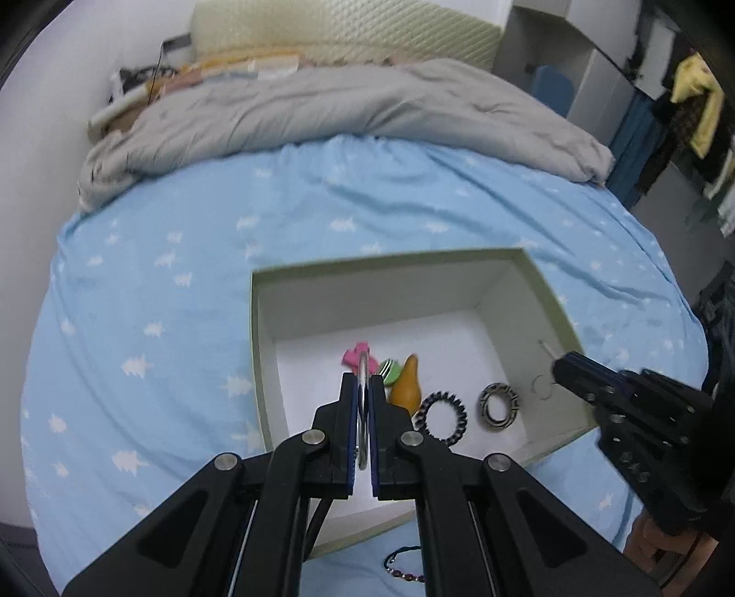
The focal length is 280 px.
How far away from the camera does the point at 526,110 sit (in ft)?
2.283

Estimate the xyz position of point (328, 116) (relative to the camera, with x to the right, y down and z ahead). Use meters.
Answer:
(-0.064, -0.381, 0.465)

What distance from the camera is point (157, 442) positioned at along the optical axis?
0.196m

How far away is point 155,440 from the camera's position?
196mm

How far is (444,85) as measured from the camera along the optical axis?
785 mm

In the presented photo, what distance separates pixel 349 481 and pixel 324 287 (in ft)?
0.537

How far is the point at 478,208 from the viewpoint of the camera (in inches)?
17.02

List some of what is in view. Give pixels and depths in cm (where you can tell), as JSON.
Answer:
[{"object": "beaded bracelet", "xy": [404, 567]}, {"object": "wire ring", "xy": [542, 388]}, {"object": "grey duvet", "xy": [345, 101], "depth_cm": 47.1}, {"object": "black spiral band", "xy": [443, 418]}, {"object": "green box", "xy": [391, 262], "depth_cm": 21.1}, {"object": "striped ring", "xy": [499, 407]}]

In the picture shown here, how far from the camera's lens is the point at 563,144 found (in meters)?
0.624

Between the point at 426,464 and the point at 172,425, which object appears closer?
the point at 426,464

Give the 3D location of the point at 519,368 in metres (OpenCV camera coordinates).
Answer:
(0.167, 0.062, 0.260)

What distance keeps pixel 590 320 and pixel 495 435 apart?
271 mm

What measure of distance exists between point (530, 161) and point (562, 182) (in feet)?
0.400

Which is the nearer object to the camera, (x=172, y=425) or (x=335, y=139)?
(x=172, y=425)

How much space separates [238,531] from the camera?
1.89 inches

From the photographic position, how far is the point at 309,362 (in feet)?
0.863

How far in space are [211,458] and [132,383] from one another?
122 mm

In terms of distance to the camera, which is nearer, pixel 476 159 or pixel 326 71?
pixel 476 159
